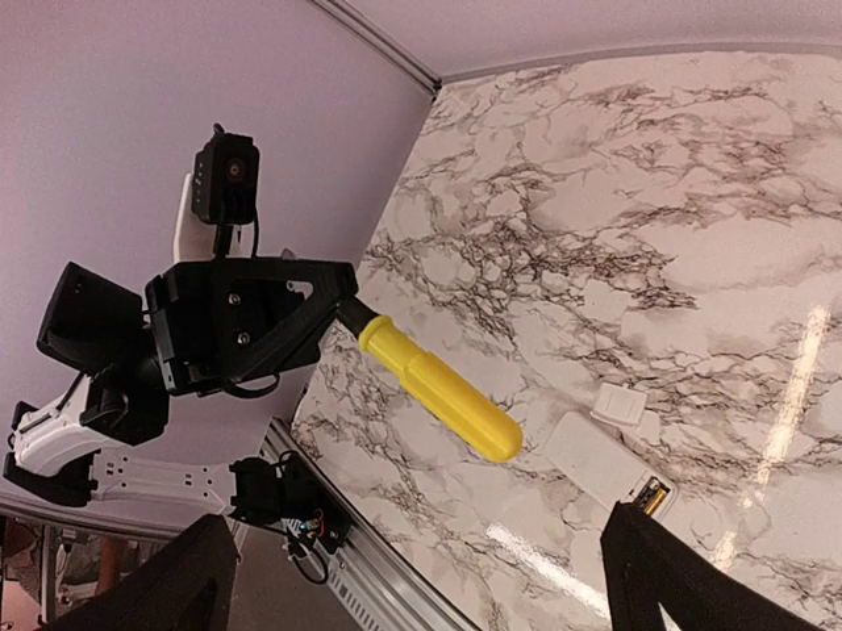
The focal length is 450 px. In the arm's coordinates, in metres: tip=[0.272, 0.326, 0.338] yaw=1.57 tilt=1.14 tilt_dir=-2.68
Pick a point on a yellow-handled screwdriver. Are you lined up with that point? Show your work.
Yellow-handled screwdriver: at (483, 426)
Where the gripper would land, going straight down: (692, 506)
Offset right in the image ≈ -0.028 m
Offset up in the image ≈ 0.043 m
Image right, in the arm's axes = (cos(yaw), sin(yaw)) = (cos(1.57), sin(1.57)) = (0.001, 1.000)
Image up, in the arm's axes = (-sin(yaw), cos(yaw)) = (-1.000, 0.001)
Move = offset right · image right + offset up · image up = -0.028 · (0.001, 1.000) + 0.043 · (-1.000, 0.001) = (-0.043, -0.028) m
New position = tip + move = (0.272, 0.326) + (-0.043, -0.028) = (0.229, 0.298) m
Distance to move = √((-0.043)² + (-0.028)²) = 0.051 m
Lined up (within 0.02 m)? 0.051 ≥ 0.02, so no
